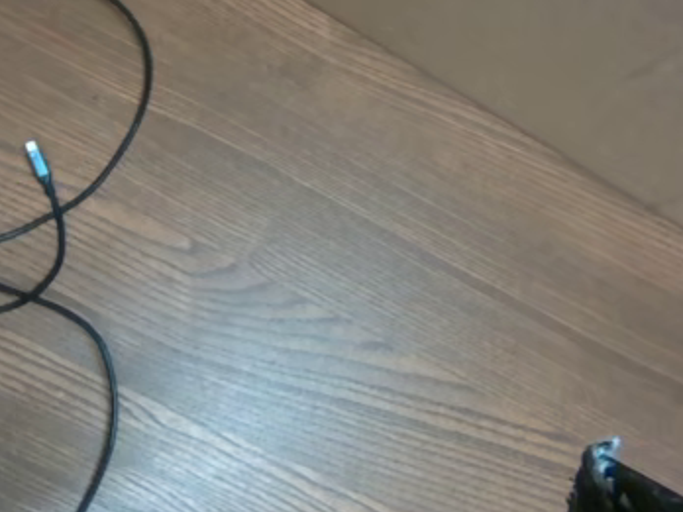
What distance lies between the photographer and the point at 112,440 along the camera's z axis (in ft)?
1.410

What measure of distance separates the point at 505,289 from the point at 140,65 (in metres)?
0.373

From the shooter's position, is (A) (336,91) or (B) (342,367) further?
(A) (336,91)

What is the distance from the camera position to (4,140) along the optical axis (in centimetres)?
45.3

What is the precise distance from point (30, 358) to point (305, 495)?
226 mm

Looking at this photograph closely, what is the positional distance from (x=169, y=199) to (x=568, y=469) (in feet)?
1.348

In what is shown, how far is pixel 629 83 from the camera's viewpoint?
555 millimetres

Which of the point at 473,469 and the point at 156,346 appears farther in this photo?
the point at 473,469

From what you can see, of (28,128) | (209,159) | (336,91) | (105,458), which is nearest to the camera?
(105,458)

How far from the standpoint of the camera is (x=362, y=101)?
1.915 ft

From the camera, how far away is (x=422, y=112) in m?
0.607

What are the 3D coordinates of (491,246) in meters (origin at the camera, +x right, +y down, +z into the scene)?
(0.134, -0.009, 0.599)

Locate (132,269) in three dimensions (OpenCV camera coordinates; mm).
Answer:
(-158, 10, 468)

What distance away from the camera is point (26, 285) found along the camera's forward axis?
1.432ft

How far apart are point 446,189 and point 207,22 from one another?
0.850 feet

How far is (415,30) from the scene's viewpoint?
0.578 m

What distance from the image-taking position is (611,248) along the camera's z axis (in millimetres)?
654

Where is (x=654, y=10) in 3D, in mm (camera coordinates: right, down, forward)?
(225, -178, 487)

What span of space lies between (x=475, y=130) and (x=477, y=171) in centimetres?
4.2

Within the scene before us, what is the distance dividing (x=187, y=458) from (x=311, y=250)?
0.624ft

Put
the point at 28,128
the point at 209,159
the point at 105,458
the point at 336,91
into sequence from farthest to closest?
the point at 336,91
the point at 209,159
the point at 28,128
the point at 105,458

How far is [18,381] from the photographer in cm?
42.0

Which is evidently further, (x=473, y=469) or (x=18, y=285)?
(x=473, y=469)
